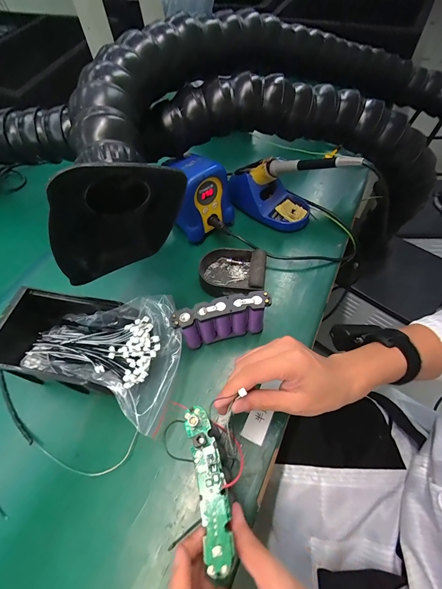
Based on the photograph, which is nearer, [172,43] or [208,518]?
[208,518]

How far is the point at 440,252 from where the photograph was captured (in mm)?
910

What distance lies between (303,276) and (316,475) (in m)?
0.288

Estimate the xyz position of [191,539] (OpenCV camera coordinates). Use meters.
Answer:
(-0.023, 0.191, 0.220)

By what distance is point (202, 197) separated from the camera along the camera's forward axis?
0.439 m

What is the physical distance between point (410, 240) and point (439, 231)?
8.7 centimetres

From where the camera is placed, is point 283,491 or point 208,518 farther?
point 283,491

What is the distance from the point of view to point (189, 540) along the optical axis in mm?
219

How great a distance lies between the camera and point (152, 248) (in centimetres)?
35.1

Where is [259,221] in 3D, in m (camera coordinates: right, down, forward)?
(0.070, -0.132, 0.512)

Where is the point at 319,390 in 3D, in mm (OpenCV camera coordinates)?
(93, 91, 268)

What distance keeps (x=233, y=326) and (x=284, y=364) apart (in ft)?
0.446

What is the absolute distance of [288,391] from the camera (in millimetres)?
277

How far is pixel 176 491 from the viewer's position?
0.302m

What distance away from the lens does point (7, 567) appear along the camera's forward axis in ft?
0.919

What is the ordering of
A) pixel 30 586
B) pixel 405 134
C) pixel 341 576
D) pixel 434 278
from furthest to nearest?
pixel 434 278 → pixel 405 134 → pixel 341 576 → pixel 30 586

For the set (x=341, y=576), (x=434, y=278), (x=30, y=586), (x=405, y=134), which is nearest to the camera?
(x=30, y=586)

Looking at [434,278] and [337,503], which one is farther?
[434,278]

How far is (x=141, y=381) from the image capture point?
0.314m

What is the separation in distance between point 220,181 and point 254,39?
23.4 centimetres

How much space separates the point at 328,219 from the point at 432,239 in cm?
59.1

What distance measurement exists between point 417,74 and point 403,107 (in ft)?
0.415

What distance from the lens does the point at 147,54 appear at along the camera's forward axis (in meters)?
0.345
